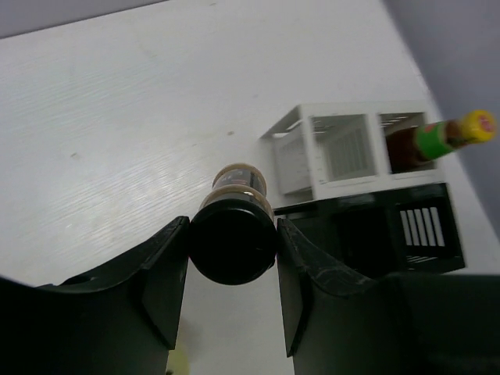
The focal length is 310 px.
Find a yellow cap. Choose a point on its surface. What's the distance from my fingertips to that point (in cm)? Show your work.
Where the fingertips would meet: at (233, 225), depth ~ 14.9 cm
Yellow cap: at (478, 123), depth ~ 29.0 cm
Forward = object depth - fingertip depth = 29.0 - 14.9 = 14.1 cm
Right of the fingertips ~ 23.0 cm
Down from the fingertips ~ -8.1 cm
Distance = sqrt(forward**2 + right**2 + down**2) = sqrt(14.1**2 + 23.0**2 + (-8.1)**2) = 28.2 cm
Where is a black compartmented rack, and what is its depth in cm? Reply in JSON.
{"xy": [384, 232], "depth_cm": 35.3}
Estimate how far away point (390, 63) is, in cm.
55.6
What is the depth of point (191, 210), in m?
0.415
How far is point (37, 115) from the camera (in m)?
0.377
